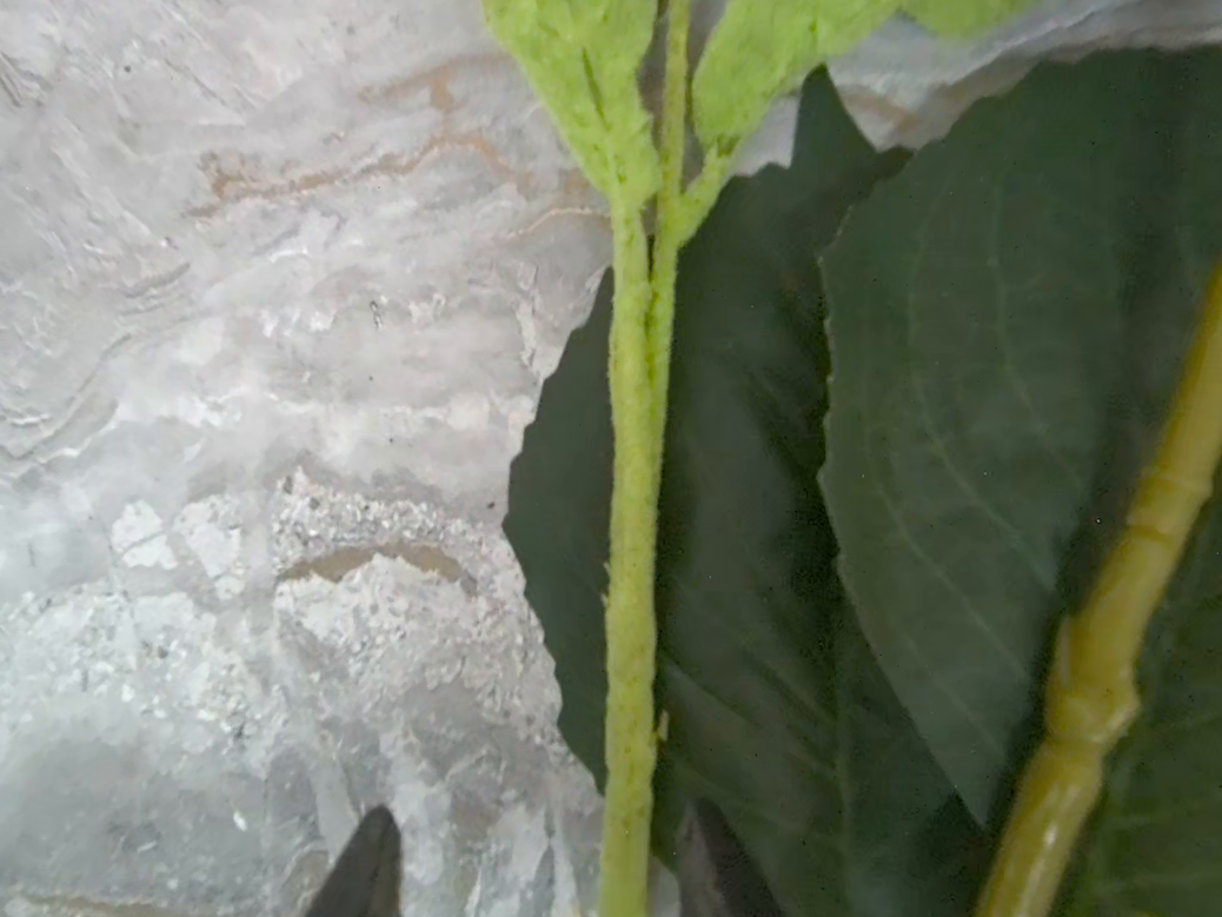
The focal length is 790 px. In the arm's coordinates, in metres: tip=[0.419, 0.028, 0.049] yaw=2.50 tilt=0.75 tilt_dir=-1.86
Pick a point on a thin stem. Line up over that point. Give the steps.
Thin stem: pixel (633, 503)
Spot straight below the gripper: (590, 784)
Gap right in the picture ≈ 0.011 m
Gap up in the picture ≈ 0.040 m
Picture right, in the arm's axes = (cos(yaw), sin(yaw)) = (cos(2.50), sin(2.50)) = (-0.801, 0.598)
Picture up, in the arm's axes = (-sin(yaw), cos(yaw)) = (-0.598, -0.801)
Move = gap right * picture right + gap up * picture up = 0.011 * (-0.801, 0.598) + 0.040 * (-0.598, -0.801) = (-0.033, -0.025) m
New position = tip + move = (0.419, 0.028) + (-0.033, -0.025) = (0.386, 0.003) m
Length of the move = sqrt((-0.033)^2 + (-0.025)^2) = 0.041 m
Lined up before the move (within 0.02 m)? 0.041 >= 0.02, so no
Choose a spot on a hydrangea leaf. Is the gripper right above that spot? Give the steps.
Hydrangea leaf: pixel (987, 438)
Spot straight below the gripper: (590, 784)
Gap right in the picture ≈ 0.059 m
Gap up in the picture ≈ 0.046 m
Picture right, in the arm's axes = (cos(yaw), sin(yaw)) = (cos(2.50), sin(2.50)) = (-0.801, 0.598)
Picture up, in the arm's axes = (-sin(yaw), cos(yaw)) = (-0.598, -0.801)
Move = gap right * picture right + gap up * picture up = 0.059 * (-0.801, 0.598) + 0.046 * (-0.598, -0.801) = (-0.075, -0.002) m
New position = tip + move = (0.419, 0.028) + (-0.075, -0.002) = (0.344, 0.026) m
Length of the move = sqrt((-0.075)^2 + (-0.002)^2) = 0.075 m
Lined up (within 0.02 m)? 0.075 >= 0.02, so no
